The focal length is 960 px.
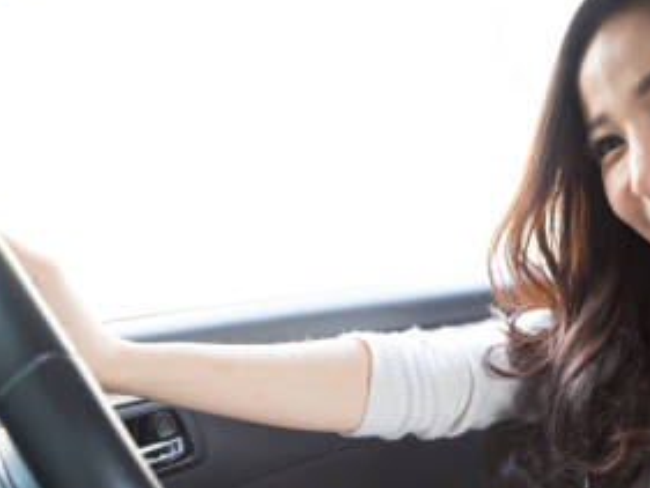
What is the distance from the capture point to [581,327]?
1.30 metres

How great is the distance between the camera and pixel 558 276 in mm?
1386

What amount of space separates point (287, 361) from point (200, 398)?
0.12 m

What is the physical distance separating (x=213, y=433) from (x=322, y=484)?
20 cm

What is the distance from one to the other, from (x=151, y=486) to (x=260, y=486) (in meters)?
0.92

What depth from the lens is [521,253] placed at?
1389 mm

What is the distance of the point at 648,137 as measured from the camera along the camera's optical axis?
1.14 meters

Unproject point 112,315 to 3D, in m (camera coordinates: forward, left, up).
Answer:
(1.61, 0.34, -0.12)

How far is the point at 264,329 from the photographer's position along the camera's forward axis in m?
1.59

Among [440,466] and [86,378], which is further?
[440,466]

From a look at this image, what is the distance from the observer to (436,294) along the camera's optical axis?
5.80 feet

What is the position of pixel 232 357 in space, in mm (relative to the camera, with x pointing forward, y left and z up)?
(1220, 115, -143)

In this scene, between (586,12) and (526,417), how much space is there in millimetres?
558

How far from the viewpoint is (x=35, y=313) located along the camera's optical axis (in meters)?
0.65

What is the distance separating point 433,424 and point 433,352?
98mm

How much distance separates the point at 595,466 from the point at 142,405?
26.8 inches

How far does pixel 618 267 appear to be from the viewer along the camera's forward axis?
1.35 m

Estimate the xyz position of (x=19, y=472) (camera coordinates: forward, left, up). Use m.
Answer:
(0.82, 0.25, -0.19)

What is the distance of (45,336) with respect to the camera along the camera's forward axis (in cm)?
64

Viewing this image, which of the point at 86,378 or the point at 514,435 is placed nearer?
the point at 86,378
